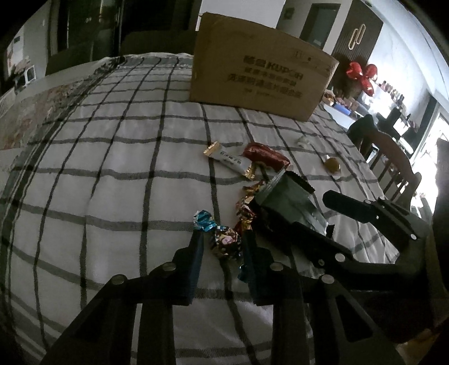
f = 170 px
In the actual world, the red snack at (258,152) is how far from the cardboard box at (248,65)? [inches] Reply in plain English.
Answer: As the crow flies, the red snack at (258,152) to the cardboard box at (248,65) is 5.6 in.
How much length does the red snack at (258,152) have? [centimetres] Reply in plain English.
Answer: In the real world, the longest dimension of the red snack at (258,152) is about 5.1 cm.
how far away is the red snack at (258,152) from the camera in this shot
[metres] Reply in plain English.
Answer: Along the camera's viewing axis, the red snack at (258,152) is 0.177 m out.
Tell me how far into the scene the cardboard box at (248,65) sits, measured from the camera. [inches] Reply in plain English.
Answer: From where the picture was taken, the cardboard box at (248,65) is about 7.8 in away.
